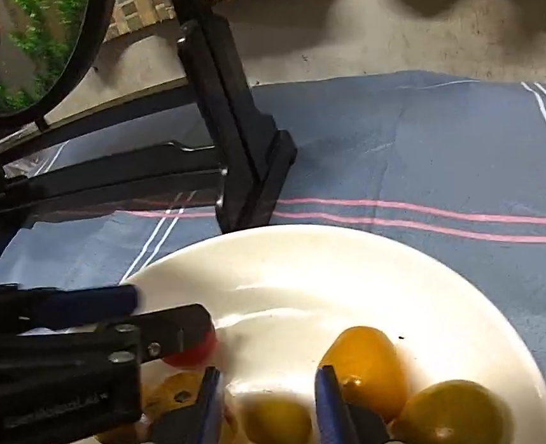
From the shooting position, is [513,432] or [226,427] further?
[226,427]

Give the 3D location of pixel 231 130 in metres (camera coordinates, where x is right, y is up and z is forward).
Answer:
(-0.026, 0.057, 0.238)

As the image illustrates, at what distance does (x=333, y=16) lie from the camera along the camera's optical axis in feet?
2.526

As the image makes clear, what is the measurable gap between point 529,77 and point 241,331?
845 millimetres

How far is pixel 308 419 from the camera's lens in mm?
146

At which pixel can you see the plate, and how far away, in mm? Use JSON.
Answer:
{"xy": [277, 271], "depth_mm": 204}

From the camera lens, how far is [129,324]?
0.418 feet

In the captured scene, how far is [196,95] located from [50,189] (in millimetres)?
214

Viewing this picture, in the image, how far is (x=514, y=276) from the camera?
0.166 m

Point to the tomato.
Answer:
[195, 354]

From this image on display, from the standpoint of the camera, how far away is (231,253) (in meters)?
0.215

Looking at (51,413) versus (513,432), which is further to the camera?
(513,432)

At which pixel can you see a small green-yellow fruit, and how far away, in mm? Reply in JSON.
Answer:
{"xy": [277, 424], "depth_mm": 142}

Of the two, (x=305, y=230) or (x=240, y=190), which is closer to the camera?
(x=305, y=230)

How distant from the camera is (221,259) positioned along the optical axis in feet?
0.707

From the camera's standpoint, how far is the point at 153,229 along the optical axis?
310mm

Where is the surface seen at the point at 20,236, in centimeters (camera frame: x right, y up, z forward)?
(-29.9, -0.6, 39.6)

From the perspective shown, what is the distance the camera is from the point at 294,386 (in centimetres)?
16.9

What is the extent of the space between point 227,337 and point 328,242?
0.238 ft

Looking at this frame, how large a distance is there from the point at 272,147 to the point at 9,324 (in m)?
0.216
